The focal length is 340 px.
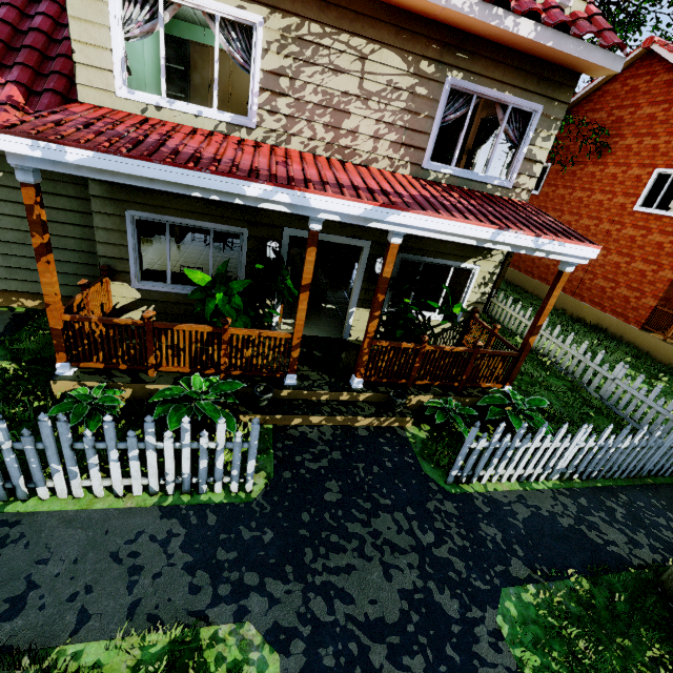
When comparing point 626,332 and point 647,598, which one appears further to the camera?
point 626,332

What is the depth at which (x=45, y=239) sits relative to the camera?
4.10m

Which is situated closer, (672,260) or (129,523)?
(129,523)

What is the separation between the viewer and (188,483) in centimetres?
409

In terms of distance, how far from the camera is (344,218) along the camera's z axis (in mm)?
4496

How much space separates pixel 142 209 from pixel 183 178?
2418 millimetres

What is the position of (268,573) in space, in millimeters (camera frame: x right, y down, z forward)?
(-718, 2509, 3561)

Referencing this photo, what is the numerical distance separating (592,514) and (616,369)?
4.22 meters

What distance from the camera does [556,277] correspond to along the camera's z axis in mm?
5867

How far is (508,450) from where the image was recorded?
500 centimetres

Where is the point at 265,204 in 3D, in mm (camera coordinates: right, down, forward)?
(-893, -1661, 4234)

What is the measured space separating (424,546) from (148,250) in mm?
10701

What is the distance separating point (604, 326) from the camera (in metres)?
13.2

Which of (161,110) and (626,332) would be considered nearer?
(161,110)

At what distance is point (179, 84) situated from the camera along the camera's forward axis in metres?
8.78

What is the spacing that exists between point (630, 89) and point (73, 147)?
1852 centimetres

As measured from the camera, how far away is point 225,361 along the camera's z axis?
536cm

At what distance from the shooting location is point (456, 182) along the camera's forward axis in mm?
6492

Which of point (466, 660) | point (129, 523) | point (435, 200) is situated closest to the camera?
point (466, 660)

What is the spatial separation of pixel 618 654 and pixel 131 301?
847 centimetres

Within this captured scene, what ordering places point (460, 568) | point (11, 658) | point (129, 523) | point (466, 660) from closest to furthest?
point (11, 658)
point (466, 660)
point (129, 523)
point (460, 568)

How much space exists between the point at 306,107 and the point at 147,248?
7537 mm

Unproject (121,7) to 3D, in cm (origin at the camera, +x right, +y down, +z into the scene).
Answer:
(-293, -447, 458)
